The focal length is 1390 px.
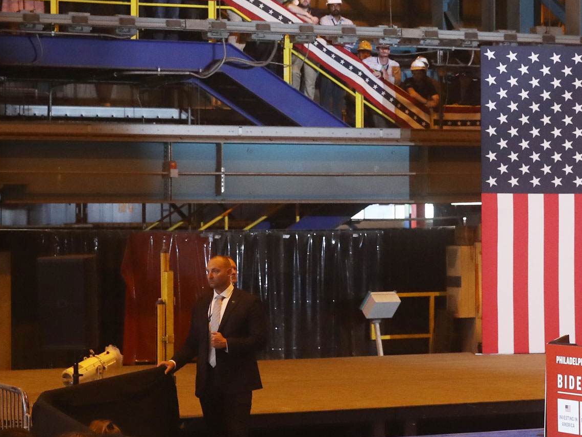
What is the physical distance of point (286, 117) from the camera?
21700 millimetres

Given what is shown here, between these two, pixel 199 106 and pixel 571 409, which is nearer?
pixel 571 409

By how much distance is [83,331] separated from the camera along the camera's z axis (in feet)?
51.3

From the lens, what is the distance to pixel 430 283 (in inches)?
866

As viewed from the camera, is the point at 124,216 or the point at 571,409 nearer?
the point at 571,409

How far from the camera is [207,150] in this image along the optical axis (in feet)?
62.7

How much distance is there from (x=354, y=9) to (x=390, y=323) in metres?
11.3

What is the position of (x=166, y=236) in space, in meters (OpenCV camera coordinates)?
(-1.69, 0.24, 19.08)

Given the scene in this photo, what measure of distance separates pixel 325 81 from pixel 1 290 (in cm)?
681

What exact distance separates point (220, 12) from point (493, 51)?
20.3 ft

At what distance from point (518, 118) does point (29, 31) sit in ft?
23.8

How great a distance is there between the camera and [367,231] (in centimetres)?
2133

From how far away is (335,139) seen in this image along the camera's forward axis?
1937cm

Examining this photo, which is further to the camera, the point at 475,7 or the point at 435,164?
the point at 475,7

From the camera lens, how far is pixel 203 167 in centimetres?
1906

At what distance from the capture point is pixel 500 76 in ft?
52.8

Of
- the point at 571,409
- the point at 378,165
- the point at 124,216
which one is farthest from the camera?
the point at 124,216

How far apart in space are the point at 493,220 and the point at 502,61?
1970mm

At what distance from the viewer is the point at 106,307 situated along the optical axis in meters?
20.7

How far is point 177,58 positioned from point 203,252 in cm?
295

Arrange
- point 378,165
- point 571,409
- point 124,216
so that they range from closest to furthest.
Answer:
point 571,409, point 378,165, point 124,216

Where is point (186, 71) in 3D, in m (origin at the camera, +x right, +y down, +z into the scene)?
(-1.51, -2.13, 20.37)

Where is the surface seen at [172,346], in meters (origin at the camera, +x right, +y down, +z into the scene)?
(-1.59, 1.72, 18.85)
